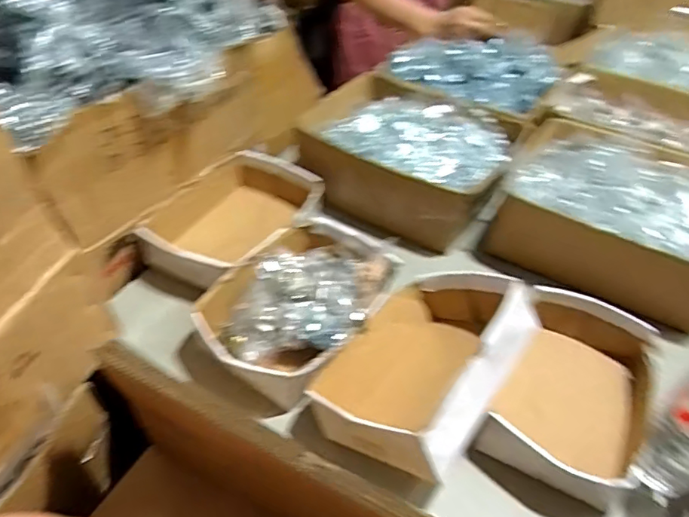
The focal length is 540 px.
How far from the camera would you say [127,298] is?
2.455 feet

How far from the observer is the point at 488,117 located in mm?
946

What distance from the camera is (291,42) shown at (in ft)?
3.997

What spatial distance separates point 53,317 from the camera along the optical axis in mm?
558

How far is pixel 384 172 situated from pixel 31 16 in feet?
1.570

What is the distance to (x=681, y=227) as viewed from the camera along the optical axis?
745 millimetres

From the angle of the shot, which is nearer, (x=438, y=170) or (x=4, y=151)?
(x=4, y=151)

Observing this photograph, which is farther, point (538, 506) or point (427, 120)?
point (427, 120)

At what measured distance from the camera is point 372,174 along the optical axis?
824mm

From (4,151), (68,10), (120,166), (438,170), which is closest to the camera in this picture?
(4,151)

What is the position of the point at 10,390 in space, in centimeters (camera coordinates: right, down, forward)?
(-32.8, 13.0, 53.1)

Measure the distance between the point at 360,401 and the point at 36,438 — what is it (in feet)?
1.173

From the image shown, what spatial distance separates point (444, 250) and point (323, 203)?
21.3 cm

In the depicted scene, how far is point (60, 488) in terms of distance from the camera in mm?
615

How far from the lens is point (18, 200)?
0.508 meters

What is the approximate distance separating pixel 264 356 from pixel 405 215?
317 millimetres

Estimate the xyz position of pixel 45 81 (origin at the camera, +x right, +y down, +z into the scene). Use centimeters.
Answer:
(-31.7, -18.8, 57.3)

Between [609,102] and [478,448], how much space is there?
78.8 cm

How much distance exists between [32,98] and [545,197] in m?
0.671

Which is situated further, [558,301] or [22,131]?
[558,301]

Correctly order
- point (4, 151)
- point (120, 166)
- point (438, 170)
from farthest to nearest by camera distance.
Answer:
point (438, 170)
point (120, 166)
point (4, 151)

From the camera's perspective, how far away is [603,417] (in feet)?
2.157

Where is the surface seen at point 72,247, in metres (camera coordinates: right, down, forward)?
(-0.285, -0.011, 0.568)
